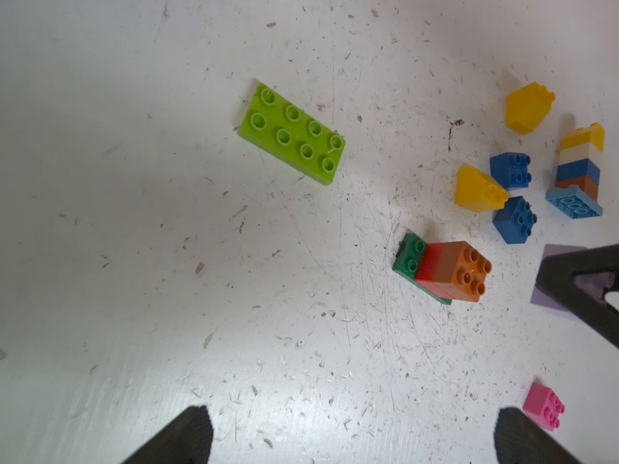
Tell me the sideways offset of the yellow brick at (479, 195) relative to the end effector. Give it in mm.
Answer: right 108 mm
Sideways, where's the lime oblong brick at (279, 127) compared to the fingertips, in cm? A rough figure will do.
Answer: left 5 cm
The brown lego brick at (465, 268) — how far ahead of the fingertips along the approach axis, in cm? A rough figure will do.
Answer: 12 cm
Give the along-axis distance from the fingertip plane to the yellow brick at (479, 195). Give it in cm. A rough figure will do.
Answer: 18 cm
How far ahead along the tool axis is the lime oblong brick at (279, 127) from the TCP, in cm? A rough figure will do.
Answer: 13 cm
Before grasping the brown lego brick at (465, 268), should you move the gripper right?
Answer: yes
